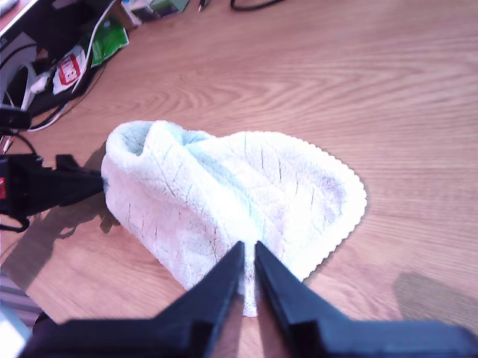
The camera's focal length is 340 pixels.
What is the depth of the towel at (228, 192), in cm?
26.1
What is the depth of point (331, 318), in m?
0.077
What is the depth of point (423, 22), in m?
0.257
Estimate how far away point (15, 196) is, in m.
0.314
